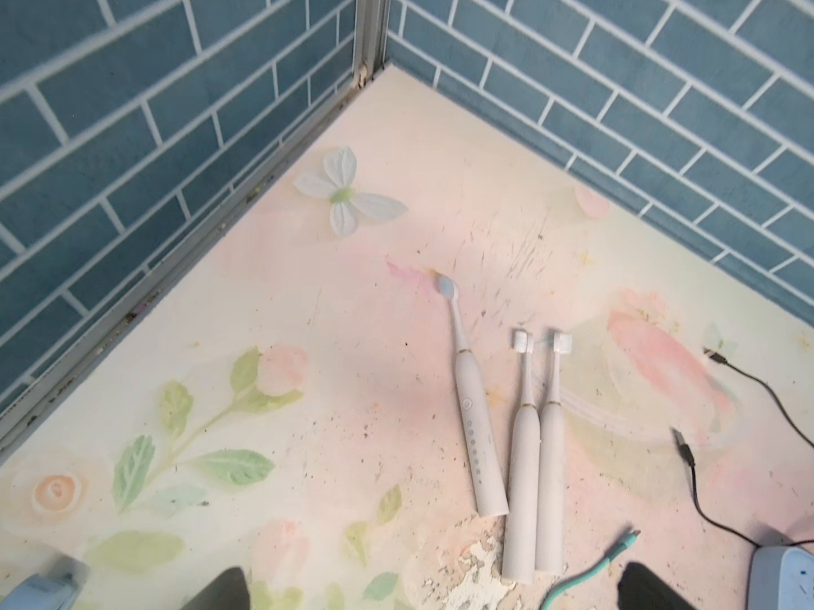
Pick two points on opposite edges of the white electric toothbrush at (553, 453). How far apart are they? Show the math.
Physical span ≈ 21.2 cm
Edges: (549, 572), (558, 332)
Span in the image = sqrt((558 - 549)^2 + (572 - 332)^2) = 240 px
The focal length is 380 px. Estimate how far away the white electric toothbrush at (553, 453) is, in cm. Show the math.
Depth = focal length * physical span / span in the image = 380 * 21.2 / 240 = 33.6 cm
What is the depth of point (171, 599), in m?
0.25
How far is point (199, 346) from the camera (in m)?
0.31
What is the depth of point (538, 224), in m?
0.46
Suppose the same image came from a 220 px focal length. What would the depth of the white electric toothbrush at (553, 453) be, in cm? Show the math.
Depth = focal length * physical span / span in the image = 220 * 21.2 / 240 = 19.4 cm
